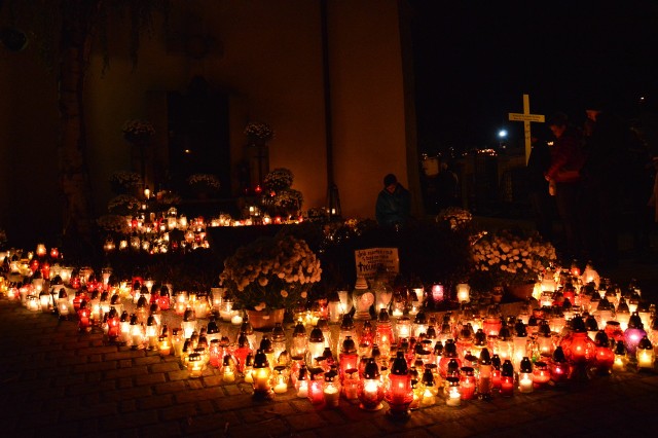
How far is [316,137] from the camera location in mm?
13914

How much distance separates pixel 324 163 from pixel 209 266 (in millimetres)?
7288

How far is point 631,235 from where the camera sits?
1065 cm

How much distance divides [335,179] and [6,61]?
7336 mm

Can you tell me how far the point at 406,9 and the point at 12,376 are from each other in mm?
12321

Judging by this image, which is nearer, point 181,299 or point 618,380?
point 618,380

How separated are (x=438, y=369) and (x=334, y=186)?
9.48 meters

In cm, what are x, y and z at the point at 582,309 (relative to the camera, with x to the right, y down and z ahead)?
(221, 79, 506)

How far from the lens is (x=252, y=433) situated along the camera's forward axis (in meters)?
3.38

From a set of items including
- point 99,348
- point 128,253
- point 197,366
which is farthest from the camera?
point 128,253

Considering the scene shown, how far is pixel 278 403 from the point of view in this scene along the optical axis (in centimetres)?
381

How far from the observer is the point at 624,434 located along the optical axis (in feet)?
10.6

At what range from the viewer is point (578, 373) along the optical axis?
4.01 metres

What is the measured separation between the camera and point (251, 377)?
13.8 feet

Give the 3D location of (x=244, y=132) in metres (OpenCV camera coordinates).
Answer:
(-1.87, -1.91, 12.79)

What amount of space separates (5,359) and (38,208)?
7926 millimetres

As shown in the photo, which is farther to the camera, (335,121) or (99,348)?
(335,121)

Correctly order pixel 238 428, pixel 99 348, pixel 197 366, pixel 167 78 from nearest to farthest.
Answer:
pixel 238 428 → pixel 197 366 → pixel 99 348 → pixel 167 78

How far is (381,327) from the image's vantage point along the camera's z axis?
173 inches

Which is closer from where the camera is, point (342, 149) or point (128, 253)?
point (128, 253)

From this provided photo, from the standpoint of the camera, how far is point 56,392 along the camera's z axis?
4102mm

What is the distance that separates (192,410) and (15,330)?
3.06 metres

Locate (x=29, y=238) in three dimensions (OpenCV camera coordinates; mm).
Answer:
(-6058, 384, 11750)
